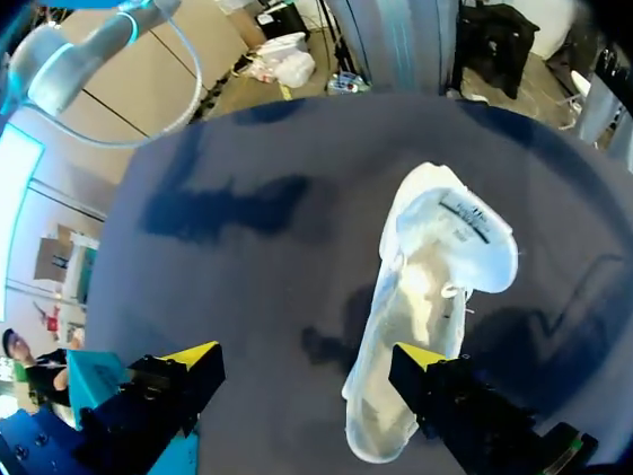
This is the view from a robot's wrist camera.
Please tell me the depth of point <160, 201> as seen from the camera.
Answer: approximately 18.3 in
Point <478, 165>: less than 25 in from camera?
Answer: yes
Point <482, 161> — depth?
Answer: approximately 10.4 in
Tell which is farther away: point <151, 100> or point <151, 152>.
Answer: point <151, 100>
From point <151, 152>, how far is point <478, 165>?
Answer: approximately 32.2 in
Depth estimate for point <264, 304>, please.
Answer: approximately 11.8 in
